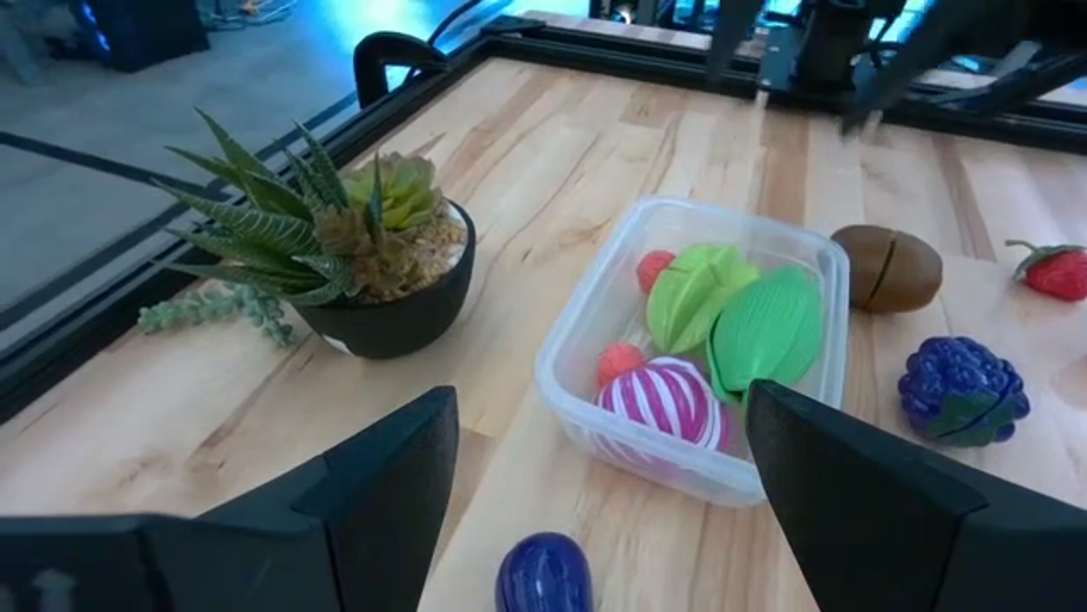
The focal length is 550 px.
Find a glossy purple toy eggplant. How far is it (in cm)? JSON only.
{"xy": [546, 580], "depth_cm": 19.1}
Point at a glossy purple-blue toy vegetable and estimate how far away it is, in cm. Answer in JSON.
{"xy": [960, 385], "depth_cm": 24.9}
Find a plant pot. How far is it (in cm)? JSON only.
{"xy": [382, 330], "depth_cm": 26.7}
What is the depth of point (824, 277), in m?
0.293
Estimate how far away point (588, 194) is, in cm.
43.1
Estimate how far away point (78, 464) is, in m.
0.251
